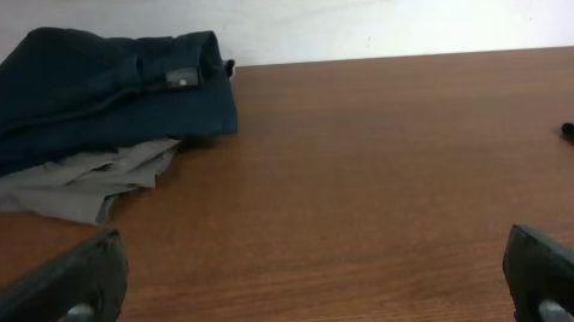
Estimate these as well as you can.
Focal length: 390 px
the dark fabric located at (85, 92) ahead of fingertips along the approach axis: 266 mm.
the dark fabric located at (85, 92) left-right relation to gripper: Left.
